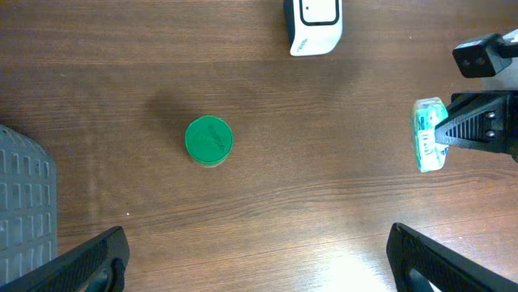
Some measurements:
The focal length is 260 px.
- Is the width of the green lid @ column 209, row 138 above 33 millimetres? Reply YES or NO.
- YES
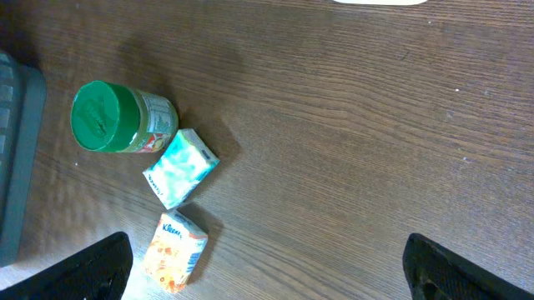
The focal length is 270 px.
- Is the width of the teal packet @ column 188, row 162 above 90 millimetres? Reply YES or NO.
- NO
